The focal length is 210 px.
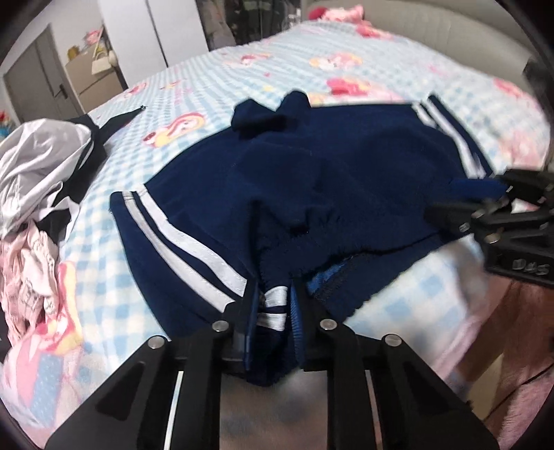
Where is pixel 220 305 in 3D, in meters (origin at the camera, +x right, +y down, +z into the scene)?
(-0.029, 0.043, 0.115)

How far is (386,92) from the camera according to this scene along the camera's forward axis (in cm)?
27.1

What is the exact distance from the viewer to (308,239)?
0.129 m

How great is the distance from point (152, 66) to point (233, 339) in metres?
2.046

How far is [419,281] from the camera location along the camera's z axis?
4.41 inches

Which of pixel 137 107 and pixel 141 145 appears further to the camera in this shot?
pixel 137 107

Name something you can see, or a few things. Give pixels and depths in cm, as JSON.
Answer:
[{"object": "navy jacket", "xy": [329, 173], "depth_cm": 15.2}]

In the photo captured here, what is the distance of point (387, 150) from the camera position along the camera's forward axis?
0.161m

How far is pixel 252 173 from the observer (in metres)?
0.153

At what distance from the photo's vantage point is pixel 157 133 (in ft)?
1.017

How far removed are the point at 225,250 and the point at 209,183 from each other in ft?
0.241

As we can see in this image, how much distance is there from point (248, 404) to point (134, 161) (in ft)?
1.062

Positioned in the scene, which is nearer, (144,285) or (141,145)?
(144,285)

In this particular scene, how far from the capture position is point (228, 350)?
67mm

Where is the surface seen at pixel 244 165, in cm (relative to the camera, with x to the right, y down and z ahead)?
(-2.1, -5.0, 15.9)

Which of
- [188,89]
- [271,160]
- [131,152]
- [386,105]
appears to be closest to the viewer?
[271,160]

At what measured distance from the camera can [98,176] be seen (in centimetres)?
25.8

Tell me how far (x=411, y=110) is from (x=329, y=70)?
312mm
